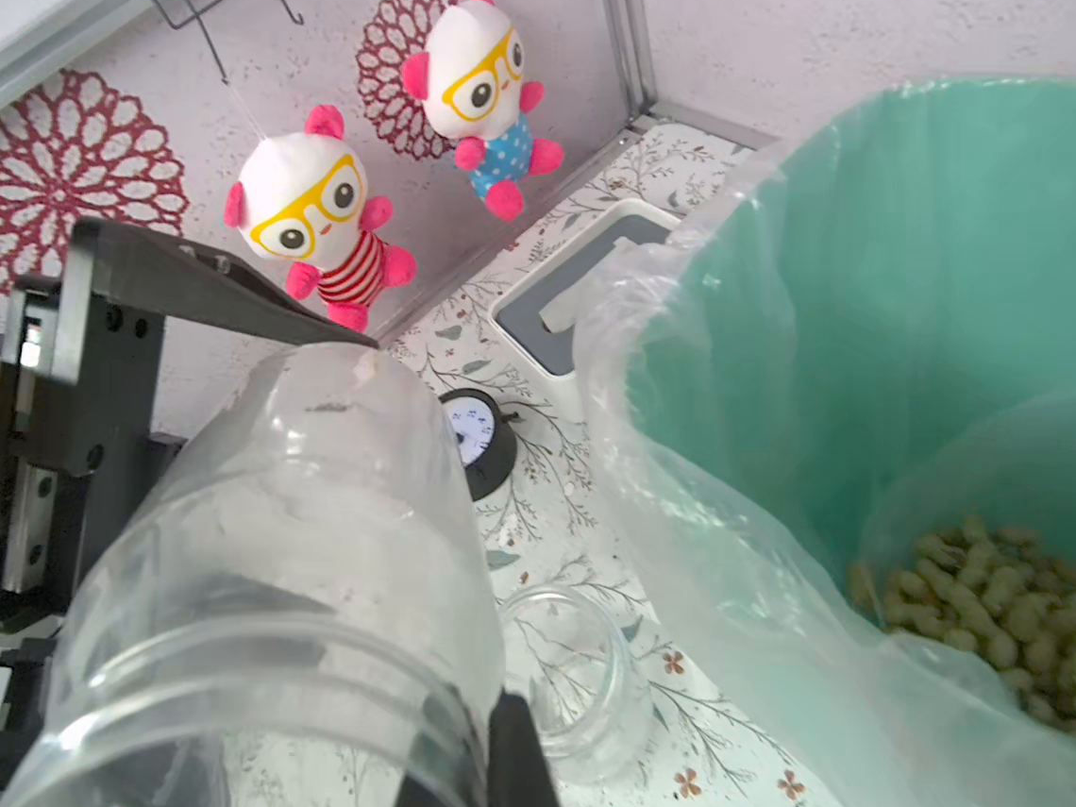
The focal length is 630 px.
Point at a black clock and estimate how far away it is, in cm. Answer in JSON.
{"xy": [479, 427], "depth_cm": 53.9}
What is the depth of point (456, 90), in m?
0.61
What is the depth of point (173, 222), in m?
0.62
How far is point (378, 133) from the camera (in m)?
0.67
